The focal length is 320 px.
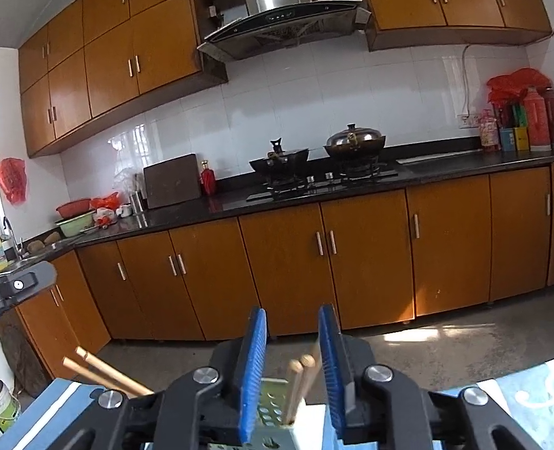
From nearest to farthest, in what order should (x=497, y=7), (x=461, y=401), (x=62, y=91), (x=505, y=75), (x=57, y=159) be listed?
1. (x=461, y=401)
2. (x=497, y=7)
3. (x=505, y=75)
4. (x=62, y=91)
5. (x=57, y=159)

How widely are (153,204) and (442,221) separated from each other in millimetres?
1765

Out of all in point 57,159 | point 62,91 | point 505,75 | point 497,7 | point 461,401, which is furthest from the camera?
point 57,159

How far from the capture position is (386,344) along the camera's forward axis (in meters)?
1.391

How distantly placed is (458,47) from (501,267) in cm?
134.4

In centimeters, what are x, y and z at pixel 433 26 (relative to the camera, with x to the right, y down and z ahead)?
(76.3, -100.4, 121.0)

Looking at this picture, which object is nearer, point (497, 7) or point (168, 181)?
point (497, 7)

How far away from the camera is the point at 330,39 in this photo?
166.1cm

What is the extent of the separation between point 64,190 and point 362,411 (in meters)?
2.908

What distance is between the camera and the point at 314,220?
1383mm

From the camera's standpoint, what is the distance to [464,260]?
1.300 m

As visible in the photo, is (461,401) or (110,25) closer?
(461,401)

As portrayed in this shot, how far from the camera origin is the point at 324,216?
136.9cm

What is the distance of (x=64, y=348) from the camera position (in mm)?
1456

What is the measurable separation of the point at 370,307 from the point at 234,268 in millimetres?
689

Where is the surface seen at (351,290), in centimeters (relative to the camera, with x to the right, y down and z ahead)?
(35.1, 30.8, 144.8)

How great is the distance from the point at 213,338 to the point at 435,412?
5.795 ft

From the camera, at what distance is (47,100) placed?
5.616 ft

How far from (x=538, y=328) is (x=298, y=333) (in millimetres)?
1252

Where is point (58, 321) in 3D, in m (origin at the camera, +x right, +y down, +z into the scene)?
(-1.284, 0.547, 1.466)

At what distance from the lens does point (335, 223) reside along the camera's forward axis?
1371 mm

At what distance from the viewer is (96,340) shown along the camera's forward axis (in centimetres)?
173.0
